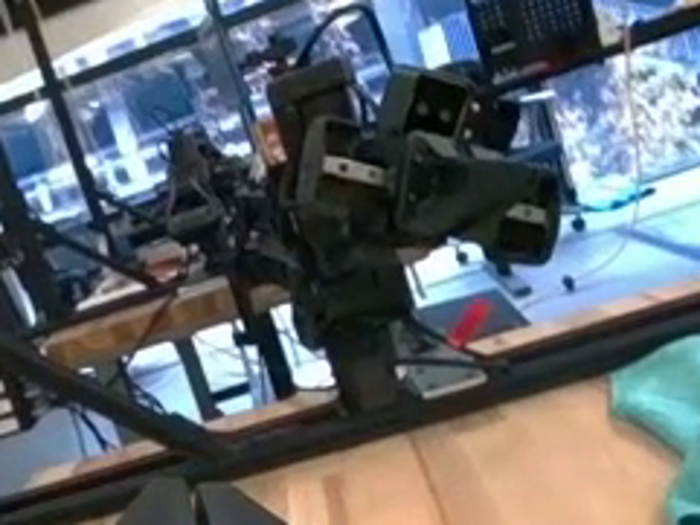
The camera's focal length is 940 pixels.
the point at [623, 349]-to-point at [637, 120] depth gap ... 3.52 m.
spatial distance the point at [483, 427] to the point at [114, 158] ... 3.59 m.
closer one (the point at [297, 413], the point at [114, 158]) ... The point at [297, 413].
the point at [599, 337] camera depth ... 0.83 m.
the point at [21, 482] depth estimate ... 0.87 m.
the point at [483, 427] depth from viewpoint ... 0.75 m.
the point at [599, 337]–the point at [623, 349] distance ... 0.05 m.
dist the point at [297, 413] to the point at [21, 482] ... 0.28 m.
